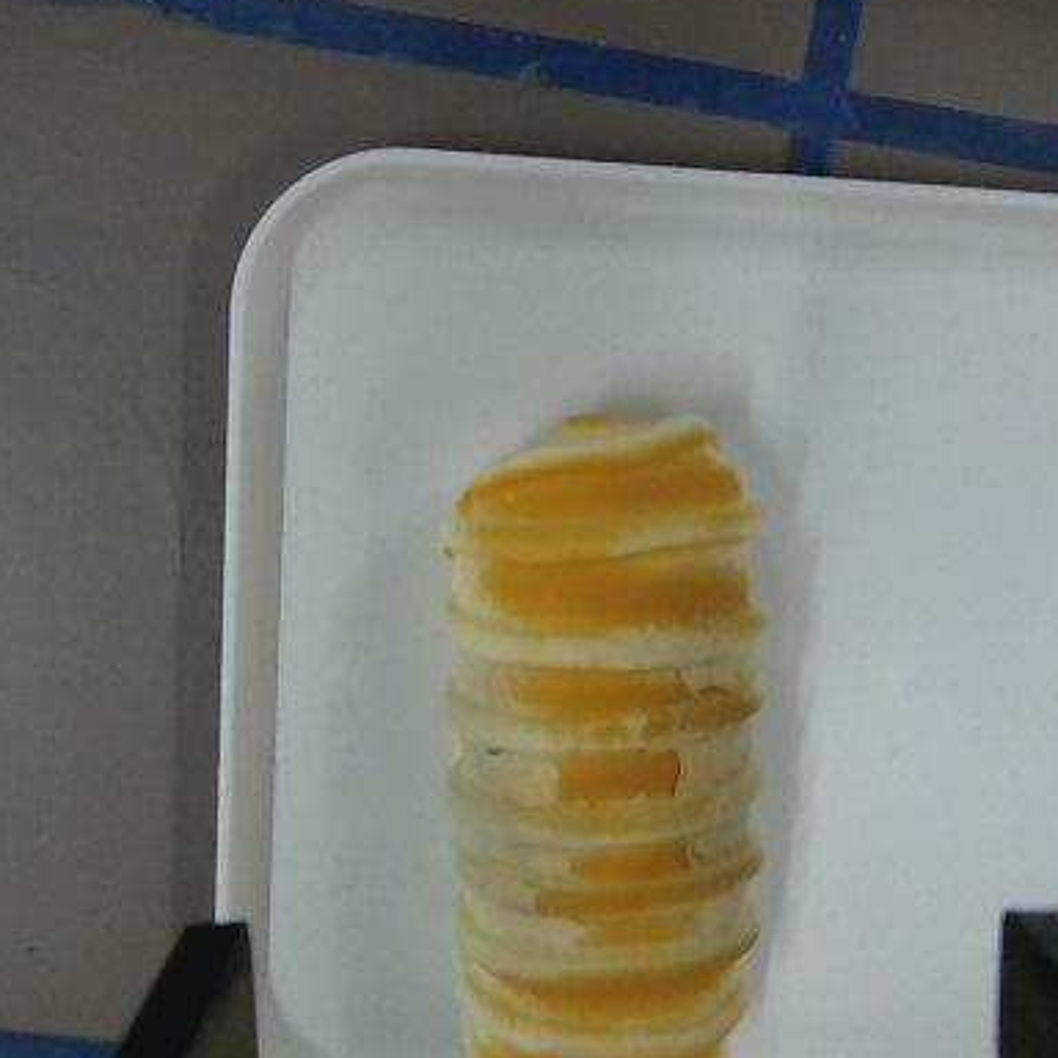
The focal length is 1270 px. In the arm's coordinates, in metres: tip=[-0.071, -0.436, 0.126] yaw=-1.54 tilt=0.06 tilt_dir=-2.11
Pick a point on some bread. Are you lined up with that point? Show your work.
Bread: pixel (607, 618)
Where the gripper would land: (563, 731)
Offset right in the image ≈ 0.009 m
Offset up in the image ≈ 0.023 m
Image right, in the arm's axes = (cos(yaw), sin(yaw)) = (cos(-1.54), sin(-1.54)) = (0.031, -1.000)
Image up, in the arm's axes = (-sin(yaw), cos(yaw)) = (1.000, 0.031)
Move = offset right * image right + offset up * image up = 0.009 * (0.031, -1.000) + 0.023 * (1.000, 0.031) = (0.023, -0.008) m
New position = tip + move = (-0.071, -0.436) + (0.023, -0.008) = (-0.048, -0.444) m
Length of the move = sqrt(0.023^2 + (-0.008)^2) = 0.024 m
Lined up (within 0.02 m)? 0.024 >= 0.02, so no
